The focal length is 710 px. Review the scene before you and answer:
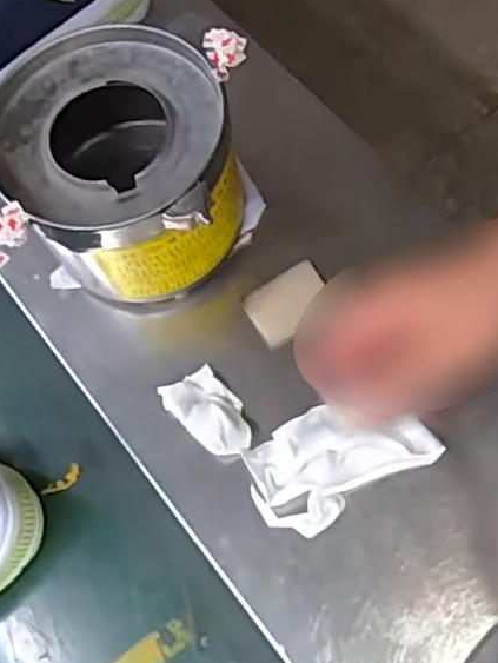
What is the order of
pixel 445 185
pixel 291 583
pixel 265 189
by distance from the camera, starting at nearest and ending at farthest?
pixel 291 583 → pixel 265 189 → pixel 445 185

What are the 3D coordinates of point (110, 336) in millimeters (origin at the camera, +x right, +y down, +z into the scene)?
(-93, 3, 483)

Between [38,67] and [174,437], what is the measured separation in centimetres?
24.1

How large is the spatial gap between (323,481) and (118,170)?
246 mm

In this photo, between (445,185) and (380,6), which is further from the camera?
(380,6)

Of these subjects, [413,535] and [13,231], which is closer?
[13,231]

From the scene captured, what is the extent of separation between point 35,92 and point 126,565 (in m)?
0.300

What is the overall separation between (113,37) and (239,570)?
0.329 m

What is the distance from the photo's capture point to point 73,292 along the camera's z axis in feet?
1.614

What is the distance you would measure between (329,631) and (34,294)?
0.290 metres

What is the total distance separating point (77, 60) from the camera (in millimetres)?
435

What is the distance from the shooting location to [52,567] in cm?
46.7

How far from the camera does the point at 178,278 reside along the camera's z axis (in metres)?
0.452

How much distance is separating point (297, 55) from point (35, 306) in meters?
1.145

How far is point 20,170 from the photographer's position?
418mm

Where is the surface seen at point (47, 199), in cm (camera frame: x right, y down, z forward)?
(-11.5, -7.6, 40.9)

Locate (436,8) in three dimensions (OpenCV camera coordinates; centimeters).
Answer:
(40.6, -70.0, 149.2)

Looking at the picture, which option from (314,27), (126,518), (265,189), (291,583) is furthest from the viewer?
(314,27)

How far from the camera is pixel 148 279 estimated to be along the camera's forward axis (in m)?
0.444

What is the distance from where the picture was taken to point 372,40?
149.1 cm

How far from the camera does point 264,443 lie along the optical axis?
0.448 m

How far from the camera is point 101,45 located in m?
0.434

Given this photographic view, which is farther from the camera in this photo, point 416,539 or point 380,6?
point 380,6
